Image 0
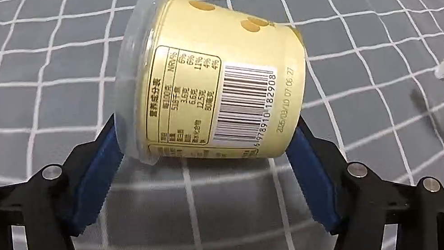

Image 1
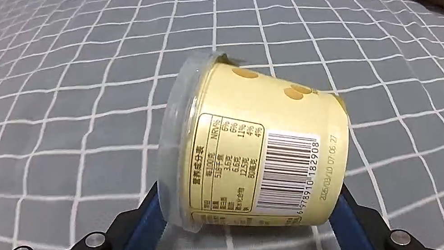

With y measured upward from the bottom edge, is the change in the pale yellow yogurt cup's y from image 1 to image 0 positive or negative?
positive
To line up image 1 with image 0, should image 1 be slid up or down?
up
